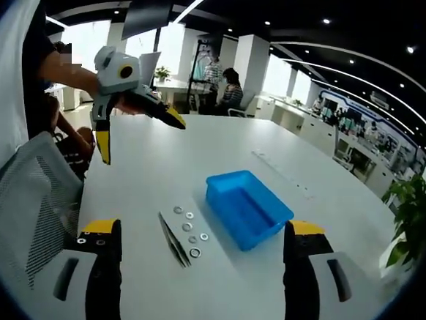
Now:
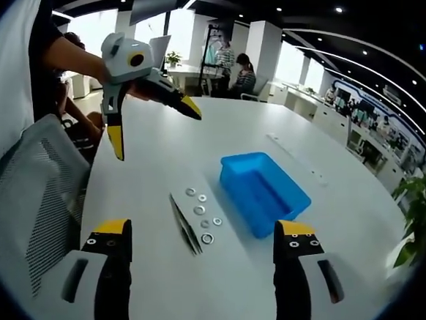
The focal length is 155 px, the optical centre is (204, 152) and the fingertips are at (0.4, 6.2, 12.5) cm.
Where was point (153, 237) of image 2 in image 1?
[144, 252]
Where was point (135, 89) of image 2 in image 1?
[123, 102]
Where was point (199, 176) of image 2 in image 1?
[186, 194]
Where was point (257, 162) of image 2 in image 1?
[241, 180]
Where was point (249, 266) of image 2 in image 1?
[235, 277]
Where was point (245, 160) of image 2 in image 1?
[229, 178]
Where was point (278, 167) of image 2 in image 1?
[261, 184]
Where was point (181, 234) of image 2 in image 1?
[171, 249]
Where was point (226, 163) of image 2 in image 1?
[211, 182]
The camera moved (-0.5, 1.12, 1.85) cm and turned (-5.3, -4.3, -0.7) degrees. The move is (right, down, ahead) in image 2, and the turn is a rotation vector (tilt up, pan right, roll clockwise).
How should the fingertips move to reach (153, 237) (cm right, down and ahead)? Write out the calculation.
Match in image 1: (144, 252)
Lens distortion: too large to triangulate
Estimated depth ~ 19.6 cm
Right of the camera ~ -7.6 cm
Down from the camera ~ 12.6 cm
From the fingertips = (right, down, depth) - fingertips = (-7.6, 12.6, 19.6) - (0.4, 6.2, 12.5) = (-8.0, 6.4, 7.1) cm
Between the fingers? no
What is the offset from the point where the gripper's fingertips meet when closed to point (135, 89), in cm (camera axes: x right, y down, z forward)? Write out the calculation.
Match in image 1: (123, 102)
Lens distortion: too large to triangulate
Estimated depth ~ 24.8 cm
Right of the camera ~ -12.8 cm
Down from the camera ~ -11.6 cm
From the fingertips = (right, down, depth) - fingertips = (-12.8, -11.6, 24.8) - (0.4, 6.2, 12.5) = (-13.2, -17.8, 12.3) cm
Between the fingers? no
